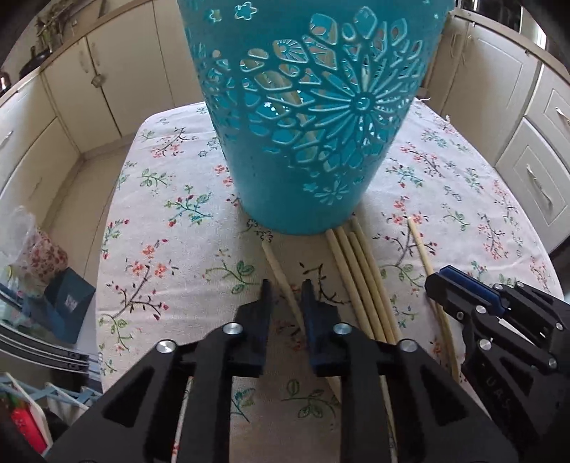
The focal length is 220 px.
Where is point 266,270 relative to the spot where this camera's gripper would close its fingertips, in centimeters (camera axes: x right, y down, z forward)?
(-1.1, -1.0, 0.8)

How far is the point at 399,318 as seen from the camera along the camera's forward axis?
119 millimetres

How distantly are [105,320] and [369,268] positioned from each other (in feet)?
0.631

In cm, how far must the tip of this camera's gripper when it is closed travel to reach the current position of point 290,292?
0.5

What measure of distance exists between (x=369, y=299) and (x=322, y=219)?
2.36 inches

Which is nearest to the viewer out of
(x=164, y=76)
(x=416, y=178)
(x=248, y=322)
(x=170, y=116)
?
(x=248, y=322)

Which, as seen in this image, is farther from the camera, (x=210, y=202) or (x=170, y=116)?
(x=170, y=116)

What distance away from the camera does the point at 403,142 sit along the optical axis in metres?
0.223

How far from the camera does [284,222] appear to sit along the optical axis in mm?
142

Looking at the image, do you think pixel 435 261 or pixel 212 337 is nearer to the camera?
pixel 212 337

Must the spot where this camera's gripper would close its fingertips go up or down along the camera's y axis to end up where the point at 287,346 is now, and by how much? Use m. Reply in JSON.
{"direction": "down", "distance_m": 0.030}

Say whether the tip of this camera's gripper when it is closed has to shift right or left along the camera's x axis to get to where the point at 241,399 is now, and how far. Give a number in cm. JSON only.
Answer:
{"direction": "left", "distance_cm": 2.3}

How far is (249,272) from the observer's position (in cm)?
13.7

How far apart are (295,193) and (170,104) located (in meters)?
1.073

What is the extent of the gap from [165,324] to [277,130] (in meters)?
0.125

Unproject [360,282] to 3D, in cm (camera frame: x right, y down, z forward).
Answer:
(5.0, 3.3, 13.3)

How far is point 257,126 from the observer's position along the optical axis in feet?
0.269

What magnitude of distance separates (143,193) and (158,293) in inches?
3.91

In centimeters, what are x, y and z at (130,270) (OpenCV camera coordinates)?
(-11.2, 2.9, 13.1)

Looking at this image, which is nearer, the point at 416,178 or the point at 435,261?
the point at 435,261

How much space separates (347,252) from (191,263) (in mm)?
107

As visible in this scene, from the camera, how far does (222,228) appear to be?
155 mm

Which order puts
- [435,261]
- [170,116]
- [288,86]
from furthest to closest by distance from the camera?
1. [170,116]
2. [435,261]
3. [288,86]

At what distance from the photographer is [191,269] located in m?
0.136

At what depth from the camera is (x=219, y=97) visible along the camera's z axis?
0.255 feet

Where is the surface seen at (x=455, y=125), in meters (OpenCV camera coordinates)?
(0.656, -0.404, 0.572)

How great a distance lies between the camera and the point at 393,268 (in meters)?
0.139
